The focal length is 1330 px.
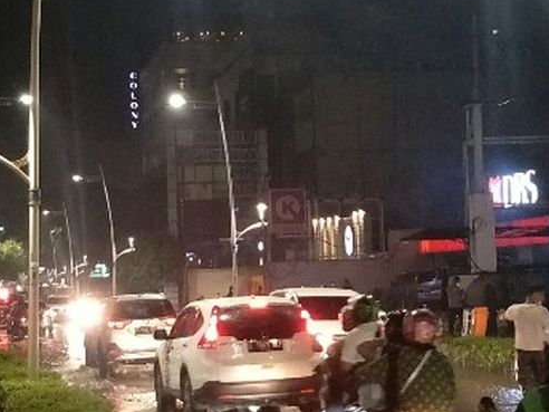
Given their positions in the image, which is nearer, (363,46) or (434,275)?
(434,275)

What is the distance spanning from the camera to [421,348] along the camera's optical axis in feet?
31.4

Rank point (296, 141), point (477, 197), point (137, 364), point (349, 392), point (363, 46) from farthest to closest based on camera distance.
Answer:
point (363, 46), point (296, 141), point (477, 197), point (137, 364), point (349, 392)

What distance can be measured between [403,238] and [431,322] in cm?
4386

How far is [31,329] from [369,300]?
7.54 metres

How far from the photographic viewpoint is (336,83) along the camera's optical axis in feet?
205

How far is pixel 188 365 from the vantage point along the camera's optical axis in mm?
17391

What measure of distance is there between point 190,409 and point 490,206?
2445 cm

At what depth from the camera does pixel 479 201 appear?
133 feet

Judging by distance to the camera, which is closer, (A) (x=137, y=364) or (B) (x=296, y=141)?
(A) (x=137, y=364)

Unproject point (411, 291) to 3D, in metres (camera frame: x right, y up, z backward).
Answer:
(4.64, -2.92, -45.05)

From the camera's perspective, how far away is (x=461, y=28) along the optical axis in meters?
66.5

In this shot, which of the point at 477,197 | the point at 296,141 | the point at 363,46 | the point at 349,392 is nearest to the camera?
the point at 349,392

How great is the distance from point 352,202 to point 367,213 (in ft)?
4.46

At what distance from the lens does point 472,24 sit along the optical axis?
5126 centimetres

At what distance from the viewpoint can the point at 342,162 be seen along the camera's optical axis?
61.5 metres

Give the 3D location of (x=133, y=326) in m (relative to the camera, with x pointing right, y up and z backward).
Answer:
(-2.92, -2.50, -27.56)

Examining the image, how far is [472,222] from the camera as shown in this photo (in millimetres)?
40379

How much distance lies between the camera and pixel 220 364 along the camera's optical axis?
16.8 m

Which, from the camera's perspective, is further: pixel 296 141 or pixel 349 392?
pixel 296 141

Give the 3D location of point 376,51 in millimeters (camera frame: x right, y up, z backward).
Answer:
(5415, 8137, -70884)

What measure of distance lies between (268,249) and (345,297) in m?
31.9

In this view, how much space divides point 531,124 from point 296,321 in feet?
135
